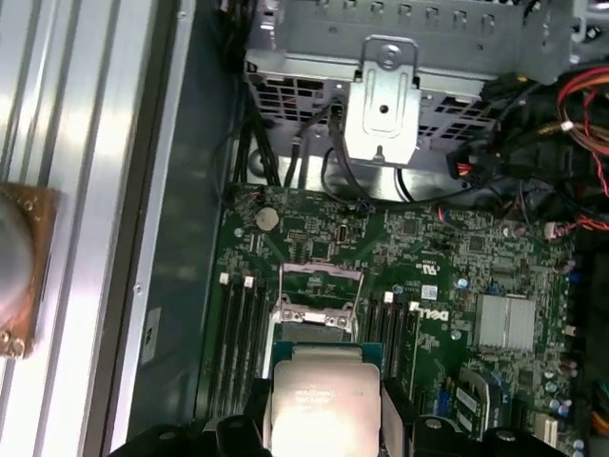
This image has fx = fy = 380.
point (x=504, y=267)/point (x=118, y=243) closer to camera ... point (x=118, y=243)
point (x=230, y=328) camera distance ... 0.320 metres
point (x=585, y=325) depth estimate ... 0.304 metres
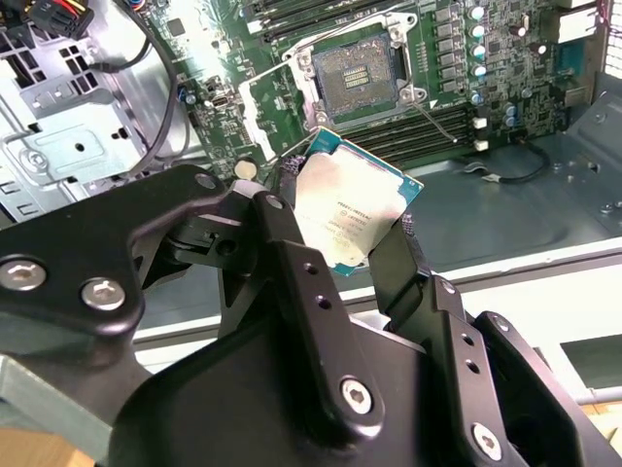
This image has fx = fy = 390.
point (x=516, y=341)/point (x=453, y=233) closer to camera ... point (x=516, y=341)
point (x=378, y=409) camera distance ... 0.064 metres
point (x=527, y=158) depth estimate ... 0.308 metres
